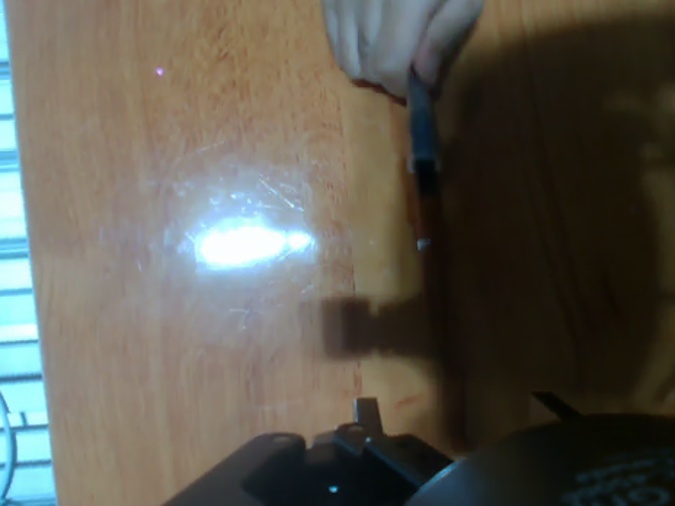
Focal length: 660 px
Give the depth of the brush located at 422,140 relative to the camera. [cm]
33.5 centimeters.

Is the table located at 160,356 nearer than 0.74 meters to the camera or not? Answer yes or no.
Yes.

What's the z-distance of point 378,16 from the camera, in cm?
31.2 centimeters.

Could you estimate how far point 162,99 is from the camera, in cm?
34.0 centimeters.

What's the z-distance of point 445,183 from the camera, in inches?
13.7 inches.

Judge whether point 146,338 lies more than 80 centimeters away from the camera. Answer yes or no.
No.

